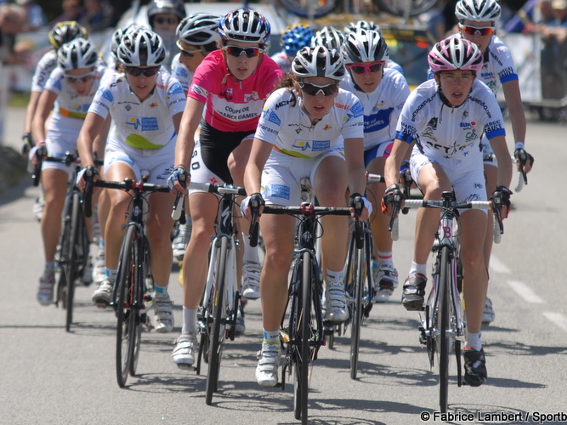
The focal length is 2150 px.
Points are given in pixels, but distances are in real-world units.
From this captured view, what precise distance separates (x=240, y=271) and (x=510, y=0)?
55.5 meters

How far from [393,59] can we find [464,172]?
1569 centimetres

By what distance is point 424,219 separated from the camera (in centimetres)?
1403

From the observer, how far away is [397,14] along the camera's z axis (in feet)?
103

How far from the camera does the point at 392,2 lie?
31.9 meters

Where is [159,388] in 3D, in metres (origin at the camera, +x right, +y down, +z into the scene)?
(-0.79, 1.13, 13.74)

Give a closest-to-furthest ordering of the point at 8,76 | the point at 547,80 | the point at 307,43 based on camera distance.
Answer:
the point at 307,43
the point at 8,76
the point at 547,80

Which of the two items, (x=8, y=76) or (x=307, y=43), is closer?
(x=307, y=43)

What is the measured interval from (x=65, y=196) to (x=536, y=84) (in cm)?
3032

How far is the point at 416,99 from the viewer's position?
1367 centimetres

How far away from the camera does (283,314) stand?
41.8ft

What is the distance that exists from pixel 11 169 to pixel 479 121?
2163cm

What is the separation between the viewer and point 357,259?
1499 cm

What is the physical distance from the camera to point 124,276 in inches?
531

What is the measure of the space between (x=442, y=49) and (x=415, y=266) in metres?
1.61

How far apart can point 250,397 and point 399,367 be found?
1.80 metres

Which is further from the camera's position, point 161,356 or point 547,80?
point 547,80

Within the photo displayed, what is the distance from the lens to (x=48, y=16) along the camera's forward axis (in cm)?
7506

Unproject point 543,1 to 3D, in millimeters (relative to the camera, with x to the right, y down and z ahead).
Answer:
(5587, -4537, 46105)

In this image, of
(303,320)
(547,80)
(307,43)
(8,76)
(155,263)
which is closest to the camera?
(303,320)

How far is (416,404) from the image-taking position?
1313 centimetres

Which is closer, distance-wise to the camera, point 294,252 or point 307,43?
point 294,252

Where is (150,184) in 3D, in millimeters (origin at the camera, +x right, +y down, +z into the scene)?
(-855, -177, 13781)
